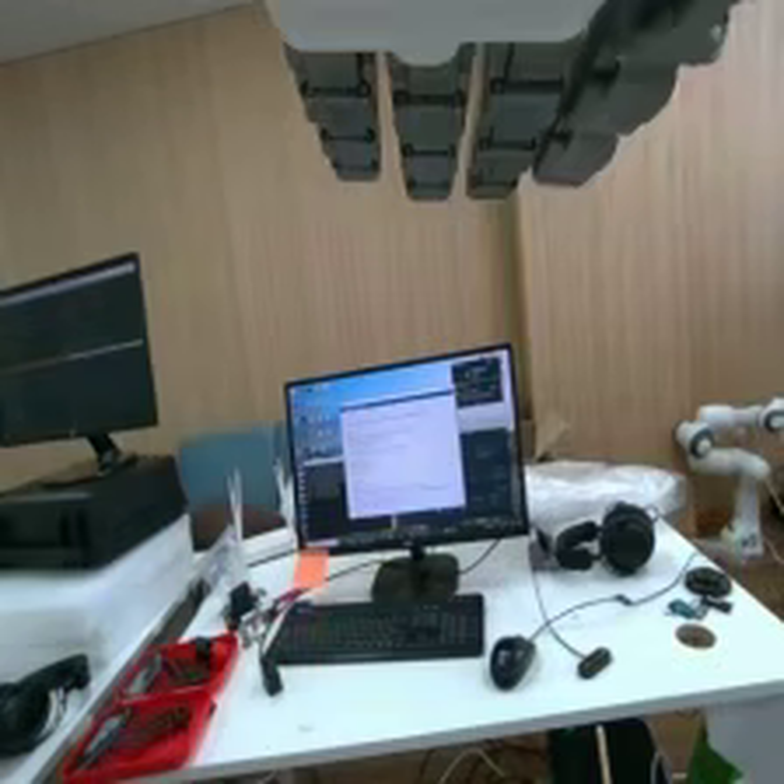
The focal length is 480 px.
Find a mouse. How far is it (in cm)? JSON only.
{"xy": [509, 659], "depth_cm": 81.5}
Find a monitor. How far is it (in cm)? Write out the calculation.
Position in the image: (418, 456)
Edge pixels: (294, 485), (520, 464)
Size in the image = √((520 - 294)² + (485 - 464)²) = 227 px
Actual size ≈ 53.4 cm
Distance from the camera = focal length · actual size / size in the image = 480 · 53.4 / 227 = 112.9 cm
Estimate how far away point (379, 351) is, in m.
2.753
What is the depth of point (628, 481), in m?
1.172
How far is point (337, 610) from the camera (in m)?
1.068
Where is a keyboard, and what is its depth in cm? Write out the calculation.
Position in the image: (358, 631)
Edge pixels: (277, 635), (483, 626)
Size in the image = √((483 - 277)² + (635 - 626)²) = 206 px
Actual size ≈ 43.4 cm
Distance from the camera = focal length · actual size / size in the image = 480 · 43.4 / 206 = 101.1 cm
